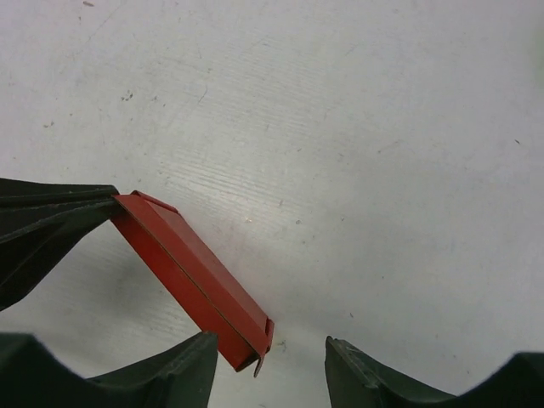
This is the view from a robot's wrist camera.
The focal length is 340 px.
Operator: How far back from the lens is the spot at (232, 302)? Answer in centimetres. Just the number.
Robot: 21.2
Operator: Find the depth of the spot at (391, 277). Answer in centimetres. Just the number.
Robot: 27.7
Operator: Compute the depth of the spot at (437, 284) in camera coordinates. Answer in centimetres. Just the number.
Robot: 27.5
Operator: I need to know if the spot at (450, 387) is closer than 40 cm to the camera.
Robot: yes
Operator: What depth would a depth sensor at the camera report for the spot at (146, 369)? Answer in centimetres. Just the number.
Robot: 8.1
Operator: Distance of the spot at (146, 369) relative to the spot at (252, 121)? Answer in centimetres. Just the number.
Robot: 24.6
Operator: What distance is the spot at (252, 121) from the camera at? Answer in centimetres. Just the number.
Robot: 29.9
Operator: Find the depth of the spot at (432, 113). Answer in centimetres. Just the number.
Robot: 29.5
